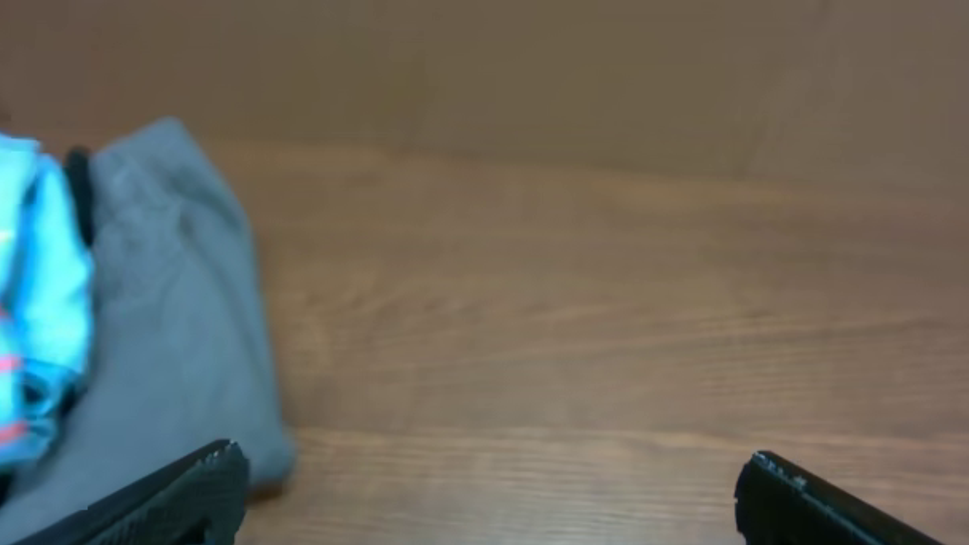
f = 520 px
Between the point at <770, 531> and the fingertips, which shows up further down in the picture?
In the picture, the point at <770, 531> appears further down.

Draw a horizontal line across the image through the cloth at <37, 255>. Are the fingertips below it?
Yes.

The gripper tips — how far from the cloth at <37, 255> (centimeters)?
The gap between the jaw tips and the cloth at <37, 255> is about 26.4 cm.

